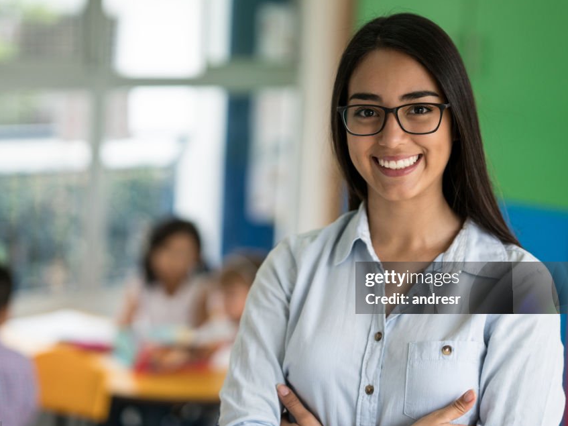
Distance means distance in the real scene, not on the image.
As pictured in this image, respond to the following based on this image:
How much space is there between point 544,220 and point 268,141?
2080mm

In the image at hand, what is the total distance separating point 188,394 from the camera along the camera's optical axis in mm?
3157

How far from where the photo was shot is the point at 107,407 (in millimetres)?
3225

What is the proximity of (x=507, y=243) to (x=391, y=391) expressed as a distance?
0.31 meters

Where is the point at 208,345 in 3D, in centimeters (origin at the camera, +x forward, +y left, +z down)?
(339, 30, 53)

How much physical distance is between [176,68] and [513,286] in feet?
12.4

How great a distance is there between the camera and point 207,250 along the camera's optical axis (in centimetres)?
516

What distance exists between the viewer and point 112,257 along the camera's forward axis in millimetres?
4740

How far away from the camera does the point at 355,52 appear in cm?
135

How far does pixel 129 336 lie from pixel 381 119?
2.36 metres

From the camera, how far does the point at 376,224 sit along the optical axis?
1420mm

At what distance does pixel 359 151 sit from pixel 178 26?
363 cm

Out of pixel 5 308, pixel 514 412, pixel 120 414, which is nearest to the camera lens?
pixel 514 412

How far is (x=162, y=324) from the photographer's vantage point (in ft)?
12.6

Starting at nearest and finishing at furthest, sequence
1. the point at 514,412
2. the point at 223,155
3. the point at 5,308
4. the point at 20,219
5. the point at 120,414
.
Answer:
the point at 514,412 → the point at 5,308 → the point at 120,414 → the point at 20,219 → the point at 223,155

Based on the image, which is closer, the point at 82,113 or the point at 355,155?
the point at 355,155

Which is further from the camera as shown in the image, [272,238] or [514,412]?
[272,238]

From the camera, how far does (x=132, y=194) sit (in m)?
4.77

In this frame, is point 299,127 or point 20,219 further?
point 299,127

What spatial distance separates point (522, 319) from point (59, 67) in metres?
3.54

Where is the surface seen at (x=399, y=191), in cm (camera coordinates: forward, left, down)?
(131, -18, -3)

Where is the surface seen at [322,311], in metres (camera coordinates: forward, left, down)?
(1.35, -0.06, 0.16)

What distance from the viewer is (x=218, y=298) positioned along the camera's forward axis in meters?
3.90
